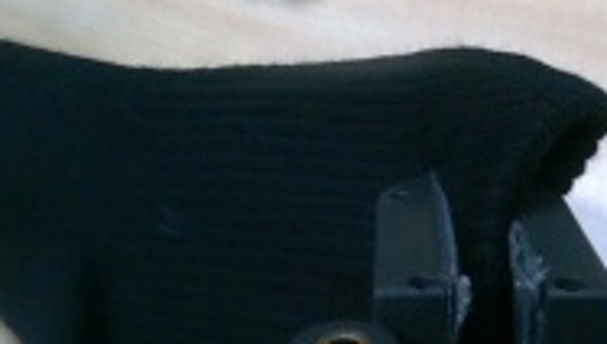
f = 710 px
Can you tell me which is farther away, the surface at <569, 313> or the surface at <546, 24>? surface at <546, 24>
Estimate the distance from the camera to the surface at <63, 150>. [mm] 165
Does the surface at <475, 251> or the surface at <66, 196> sit farther from the camera? surface at <66, 196>
Give me the depth of the surface at <592, 228>. [mm] 187
